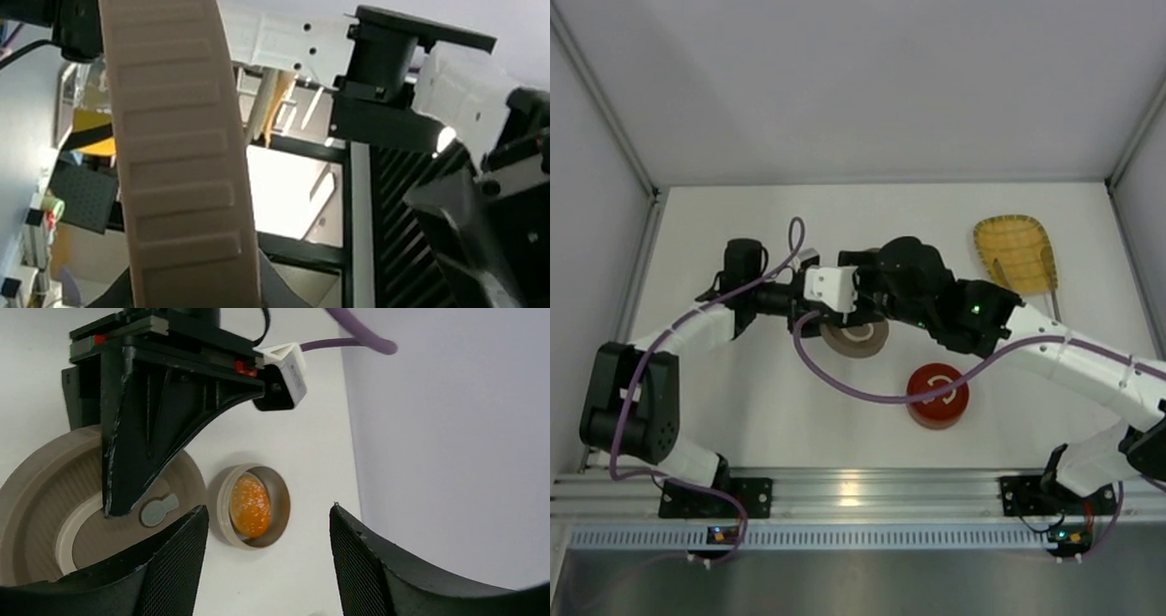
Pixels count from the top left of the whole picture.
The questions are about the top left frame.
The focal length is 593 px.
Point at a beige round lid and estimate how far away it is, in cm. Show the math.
Pixel: (174, 166)
Edges: (122, 199), (250, 184)
Apparent span = sqrt((250 - 122)^2 + (199 - 184)^2) = 129 px
Physical span ≈ 2.0 cm
Distance = focal length * physical span / apparent span = 593 * 2.0 / 129 = 9.2 cm
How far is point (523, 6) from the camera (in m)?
0.844
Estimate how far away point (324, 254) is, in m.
4.328
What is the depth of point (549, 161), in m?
0.195
